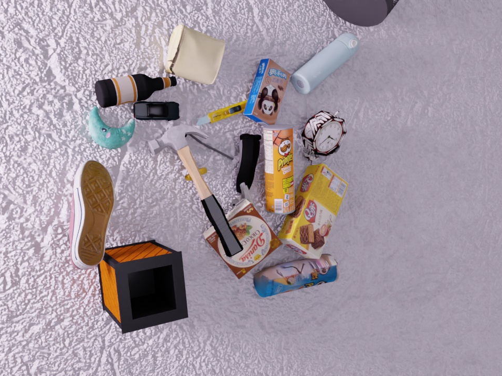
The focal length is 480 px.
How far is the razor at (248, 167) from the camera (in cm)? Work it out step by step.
Edge pixels: (245, 133), (240, 193)
Real span parallel to the image plane: about 14.9 cm
Apparent span = sqrt((245 - 240)^2 + (193 - 133)^2) = 60 px
Depth = focal length * real span / apparent span = 480 * 14.9 / 60 = 119.2 cm
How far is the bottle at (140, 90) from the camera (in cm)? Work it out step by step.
Edge pixels: (96, 95), (176, 79)
Real span parallel to the image plane: about 18.2 cm
Apparent span = sqrt((176 - 96)^2 + (95 - 79)^2) = 82 px
Depth = focal length * real span / apparent span = 480 * 18.2 / 82 = 106.5 cm
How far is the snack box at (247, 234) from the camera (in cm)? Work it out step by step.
Edge pixels: (220, 256), (263, 219)
Real span parallel to the image plane: about 14.2 cm
Apparent span = sqrt((263 - 220)^2 + (256 - 219)^2) = 57 px
Depth = focal length * real span / apparent span = 480 * 14.2 / 57 = 119.6 cm
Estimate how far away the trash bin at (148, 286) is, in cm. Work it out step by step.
Edge pixels: (101, 293), (184, 278)
Real span parallel to the image plane: about 18.1 cm
Apparent span = sqrt((184 - 101)^2 + (293 - 278)^2) = 84 px
Depth = focal length * real span / apparent span = 480 * 18.1 / 84 = 103.4 cm
